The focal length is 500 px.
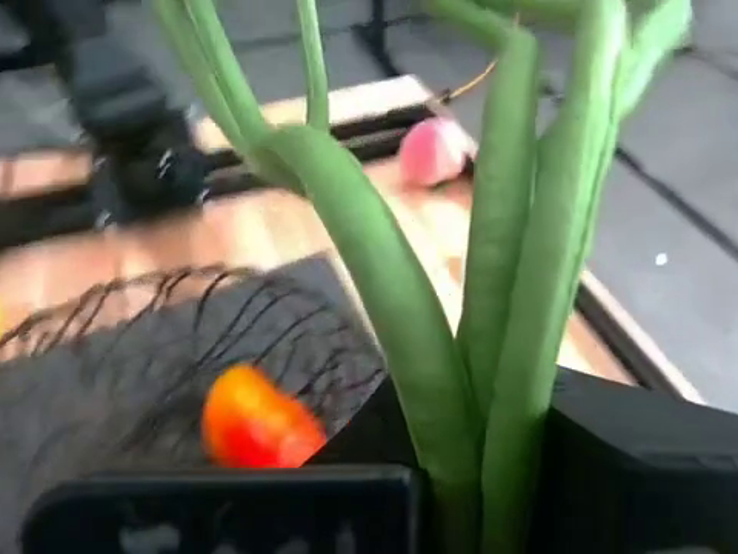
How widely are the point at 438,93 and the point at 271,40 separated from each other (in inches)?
40.29

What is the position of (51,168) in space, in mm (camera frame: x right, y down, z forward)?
(-398, -136, 643)

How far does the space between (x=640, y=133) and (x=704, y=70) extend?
0.841 m

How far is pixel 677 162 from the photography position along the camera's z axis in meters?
2.049

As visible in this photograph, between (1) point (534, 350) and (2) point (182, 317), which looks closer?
(1) point (534, 350)

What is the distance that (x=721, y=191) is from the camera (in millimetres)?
1917

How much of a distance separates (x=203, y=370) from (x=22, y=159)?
0.436 meters

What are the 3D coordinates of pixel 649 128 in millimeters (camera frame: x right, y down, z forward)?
(1301, -688, 2217)

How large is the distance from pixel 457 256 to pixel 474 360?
47.3 cm

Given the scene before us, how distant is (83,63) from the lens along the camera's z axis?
466mm

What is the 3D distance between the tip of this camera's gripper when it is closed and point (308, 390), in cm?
34.3

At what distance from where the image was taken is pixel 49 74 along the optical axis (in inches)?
31.66

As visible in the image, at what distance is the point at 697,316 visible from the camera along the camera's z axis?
1.520 metres

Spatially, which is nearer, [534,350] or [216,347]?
[534,350]

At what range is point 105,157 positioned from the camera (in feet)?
1.755

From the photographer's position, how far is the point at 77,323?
1.607 feet

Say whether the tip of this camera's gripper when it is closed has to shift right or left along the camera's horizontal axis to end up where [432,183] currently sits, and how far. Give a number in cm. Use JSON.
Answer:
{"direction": "right", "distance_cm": 6.2}

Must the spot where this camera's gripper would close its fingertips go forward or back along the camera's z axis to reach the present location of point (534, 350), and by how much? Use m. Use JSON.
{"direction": "back", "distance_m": 0.039}

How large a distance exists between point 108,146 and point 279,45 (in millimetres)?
2471

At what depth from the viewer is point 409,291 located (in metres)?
0.074

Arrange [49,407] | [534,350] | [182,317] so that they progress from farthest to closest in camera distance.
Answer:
[182,317] → [49,407] → [534,350]

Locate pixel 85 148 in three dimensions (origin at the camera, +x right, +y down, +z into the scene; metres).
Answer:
(-0.374, -0.170, 0.674)

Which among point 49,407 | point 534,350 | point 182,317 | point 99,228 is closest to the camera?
point 534,350

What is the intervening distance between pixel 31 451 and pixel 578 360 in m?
0.466

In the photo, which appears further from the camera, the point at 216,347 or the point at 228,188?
the point at 228,188

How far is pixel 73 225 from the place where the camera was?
56.6 centimetres

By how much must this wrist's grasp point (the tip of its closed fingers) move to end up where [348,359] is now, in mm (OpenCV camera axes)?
(-35, 57, 347)
